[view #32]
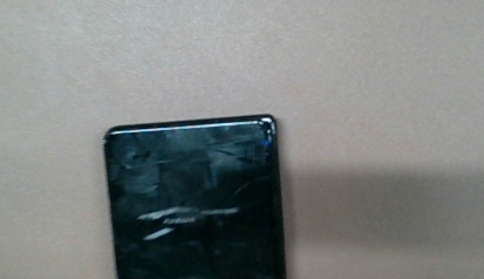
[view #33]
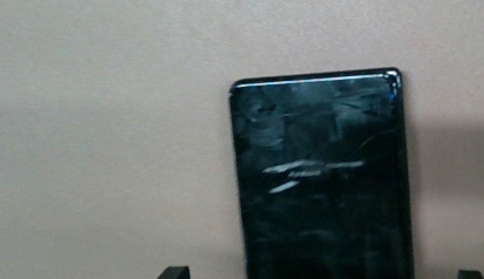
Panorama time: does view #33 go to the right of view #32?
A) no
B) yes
A)

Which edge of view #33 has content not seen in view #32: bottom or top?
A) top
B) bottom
B)

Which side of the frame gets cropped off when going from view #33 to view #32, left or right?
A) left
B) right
A)

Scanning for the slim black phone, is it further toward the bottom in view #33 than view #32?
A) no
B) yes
A)

